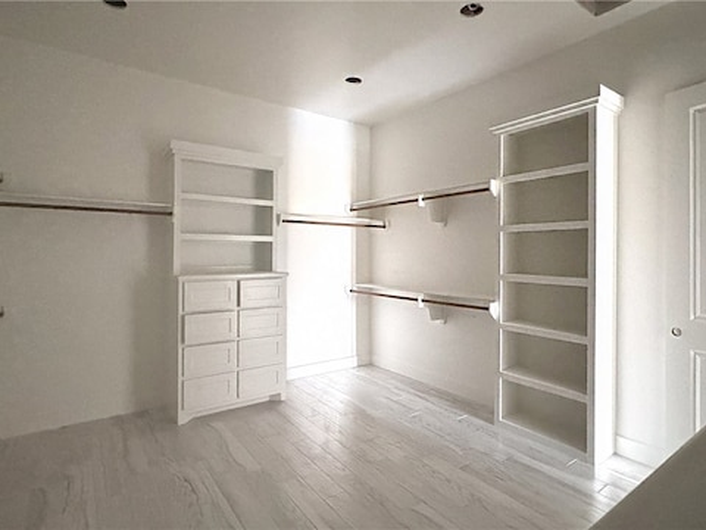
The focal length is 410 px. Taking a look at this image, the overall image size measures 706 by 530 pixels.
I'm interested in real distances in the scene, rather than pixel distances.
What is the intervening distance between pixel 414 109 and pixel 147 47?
2210 mm

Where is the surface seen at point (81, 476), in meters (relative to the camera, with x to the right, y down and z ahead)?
(-1.47, 1.14, 2.20)

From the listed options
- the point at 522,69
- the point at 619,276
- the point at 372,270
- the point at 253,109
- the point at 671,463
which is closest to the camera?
the point at 671,463

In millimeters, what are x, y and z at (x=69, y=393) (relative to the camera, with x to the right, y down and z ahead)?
(-1954, 888, 2809)

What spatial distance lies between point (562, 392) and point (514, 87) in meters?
2.12

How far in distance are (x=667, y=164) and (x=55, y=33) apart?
3679 mm

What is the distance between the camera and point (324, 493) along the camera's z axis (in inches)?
81.4

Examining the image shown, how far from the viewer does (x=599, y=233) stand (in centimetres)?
230

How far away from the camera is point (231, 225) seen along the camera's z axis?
3.44m

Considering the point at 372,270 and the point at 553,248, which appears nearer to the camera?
the point at 553,248

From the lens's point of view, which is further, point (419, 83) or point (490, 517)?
point (419, 83)

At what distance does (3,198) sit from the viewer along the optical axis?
2371 mm

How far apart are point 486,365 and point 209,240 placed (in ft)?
7.97

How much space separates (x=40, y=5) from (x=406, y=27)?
2.05 meters

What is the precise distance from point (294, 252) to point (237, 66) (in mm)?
1607

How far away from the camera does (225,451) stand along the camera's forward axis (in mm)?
2498

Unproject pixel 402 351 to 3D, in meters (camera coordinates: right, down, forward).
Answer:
(0.48, 0.84, 3.97)

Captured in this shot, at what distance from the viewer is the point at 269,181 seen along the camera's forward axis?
3510 millimetres

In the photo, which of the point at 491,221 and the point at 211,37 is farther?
the point at 491,221

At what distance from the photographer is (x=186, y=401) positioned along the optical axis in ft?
9.48

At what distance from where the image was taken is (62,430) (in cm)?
274

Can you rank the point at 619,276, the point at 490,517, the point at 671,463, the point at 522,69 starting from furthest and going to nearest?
the point at 522,69 > the point at 619,276 > the point at 490,517 > the point at 671,463

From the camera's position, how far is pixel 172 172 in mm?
3027
